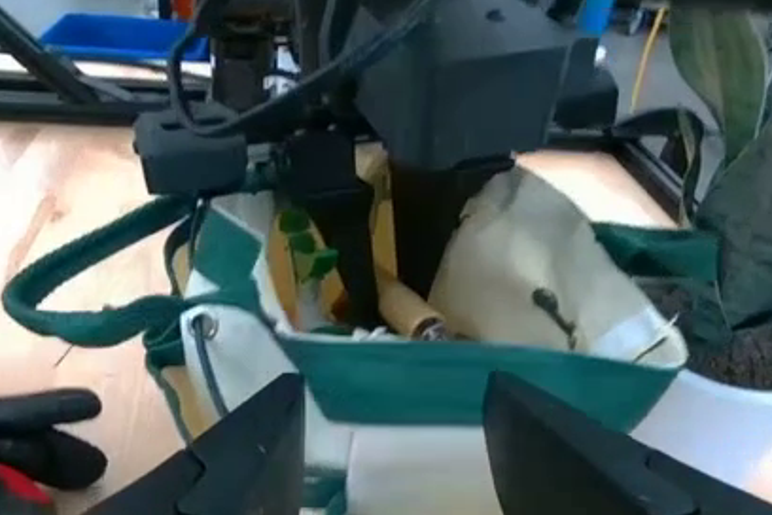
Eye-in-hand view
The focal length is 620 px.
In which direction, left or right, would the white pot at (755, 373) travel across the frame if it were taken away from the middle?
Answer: right
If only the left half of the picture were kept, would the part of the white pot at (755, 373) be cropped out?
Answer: yes
